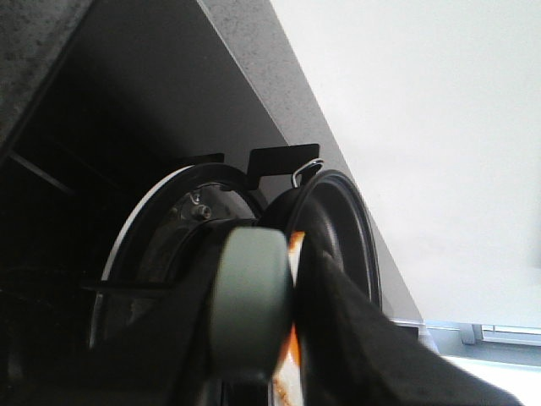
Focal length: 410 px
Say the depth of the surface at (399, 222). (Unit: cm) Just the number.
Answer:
70.1
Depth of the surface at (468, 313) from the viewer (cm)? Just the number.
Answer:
104.3
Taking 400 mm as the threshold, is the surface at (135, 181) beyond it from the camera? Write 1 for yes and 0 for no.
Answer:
0
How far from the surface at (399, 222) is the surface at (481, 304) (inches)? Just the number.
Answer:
16.9
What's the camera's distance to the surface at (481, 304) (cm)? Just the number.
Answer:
96.3
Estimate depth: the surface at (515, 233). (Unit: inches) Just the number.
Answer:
25.7
